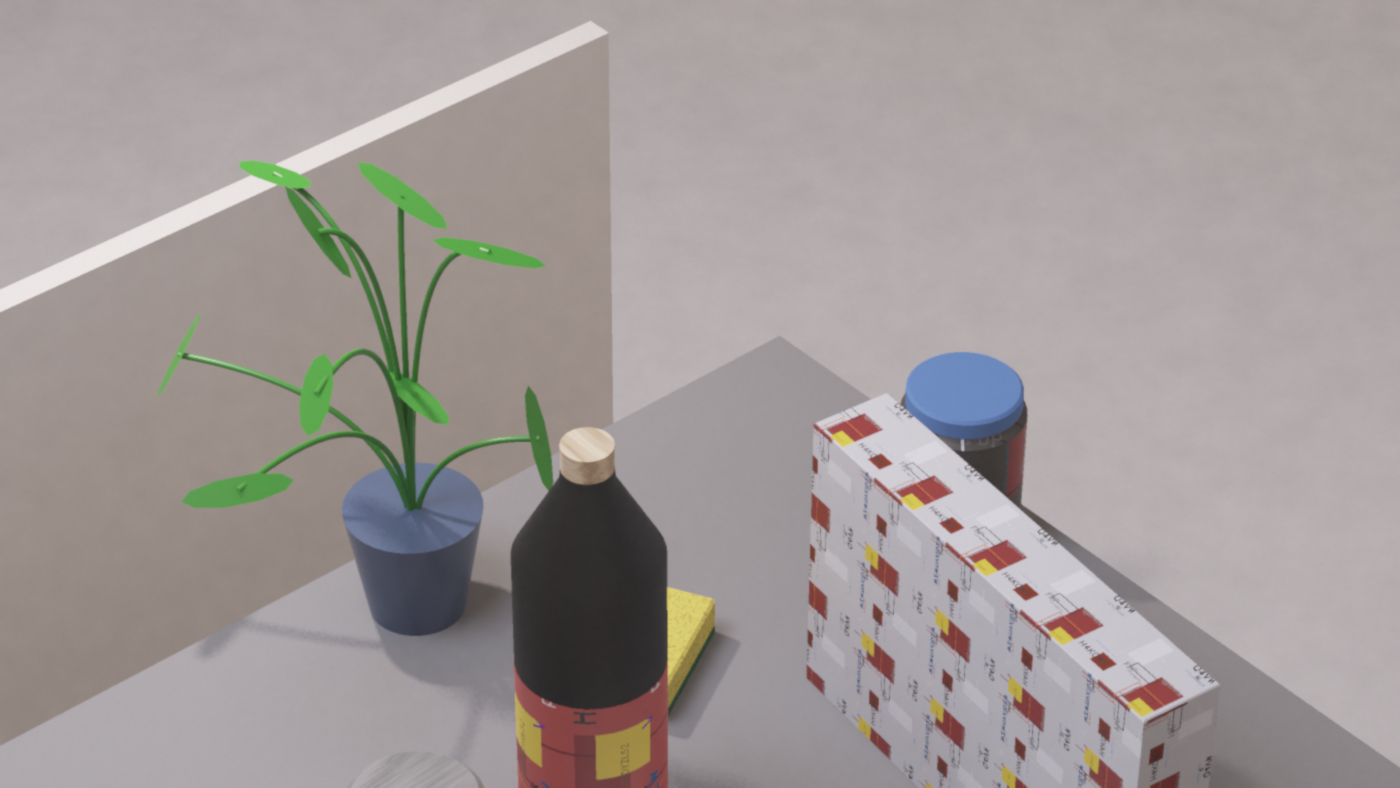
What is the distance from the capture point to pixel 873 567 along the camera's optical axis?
7.542 feet

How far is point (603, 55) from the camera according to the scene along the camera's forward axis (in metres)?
2.745

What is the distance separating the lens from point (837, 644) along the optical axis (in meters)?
2.373

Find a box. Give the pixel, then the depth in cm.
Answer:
(982, 629), 221.3 cm

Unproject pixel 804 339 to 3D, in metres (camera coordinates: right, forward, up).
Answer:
(0.101, 3.758, 0.053)

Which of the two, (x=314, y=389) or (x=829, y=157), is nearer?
(x=314, y=389)

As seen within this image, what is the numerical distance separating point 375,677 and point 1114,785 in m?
0.516

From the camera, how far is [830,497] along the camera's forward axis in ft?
7.592

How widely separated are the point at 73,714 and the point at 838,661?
47.5 centimetres

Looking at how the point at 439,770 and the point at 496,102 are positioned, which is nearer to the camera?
the point at 439,770

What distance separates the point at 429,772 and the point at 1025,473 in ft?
4.528

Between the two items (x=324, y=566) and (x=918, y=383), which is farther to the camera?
(x=324, y=566)

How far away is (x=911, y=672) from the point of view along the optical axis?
2304mm

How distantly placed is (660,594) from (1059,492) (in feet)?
4.801

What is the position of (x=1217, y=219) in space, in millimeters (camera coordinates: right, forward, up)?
(524, 3918, 177)

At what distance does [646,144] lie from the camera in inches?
158.22

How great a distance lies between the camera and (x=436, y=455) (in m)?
2.835

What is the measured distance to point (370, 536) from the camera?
2409 mm
